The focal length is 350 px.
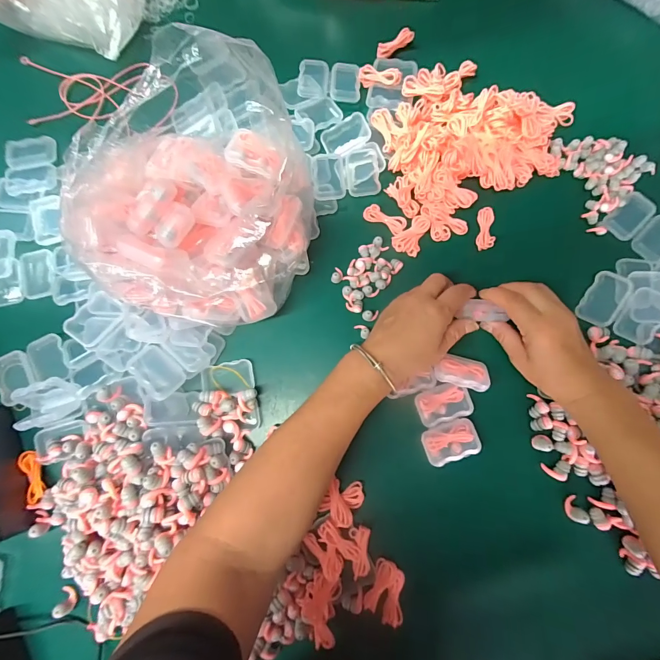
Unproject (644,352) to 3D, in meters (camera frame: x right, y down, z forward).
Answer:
(0.327, 0.023, 0.359)

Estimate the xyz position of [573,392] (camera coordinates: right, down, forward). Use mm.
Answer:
(221, 56, 314)

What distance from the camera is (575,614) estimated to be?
0.346 metres

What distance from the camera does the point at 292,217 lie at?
342mm

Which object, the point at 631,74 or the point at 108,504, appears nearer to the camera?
the point at 108,504

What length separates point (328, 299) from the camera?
1.294 feet

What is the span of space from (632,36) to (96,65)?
707 mm

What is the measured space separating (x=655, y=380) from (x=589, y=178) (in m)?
0.236

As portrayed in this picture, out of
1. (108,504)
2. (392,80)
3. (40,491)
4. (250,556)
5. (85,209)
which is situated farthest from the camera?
(392,80)

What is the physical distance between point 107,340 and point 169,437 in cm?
12.2

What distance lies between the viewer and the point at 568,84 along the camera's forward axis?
47.2 cm

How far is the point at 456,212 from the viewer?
40.2 cm

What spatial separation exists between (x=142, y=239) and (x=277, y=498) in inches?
9.61

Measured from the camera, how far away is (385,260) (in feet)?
1.290

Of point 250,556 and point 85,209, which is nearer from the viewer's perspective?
point 250,556

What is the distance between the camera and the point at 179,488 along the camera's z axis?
0.325m

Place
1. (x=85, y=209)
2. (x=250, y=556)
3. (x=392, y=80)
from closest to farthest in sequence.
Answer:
(x=250, y=556) → (x=85, y=209) → (x=392, y=80)

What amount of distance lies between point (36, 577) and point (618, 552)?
61.5 centimetres

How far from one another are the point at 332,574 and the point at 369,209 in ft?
1.232

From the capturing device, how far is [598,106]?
45.8 cm

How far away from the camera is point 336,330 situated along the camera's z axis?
15.33 inches

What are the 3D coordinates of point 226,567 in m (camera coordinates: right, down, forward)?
(-0.068, 0.155, 0.227)

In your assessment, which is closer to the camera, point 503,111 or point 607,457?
point 607,457
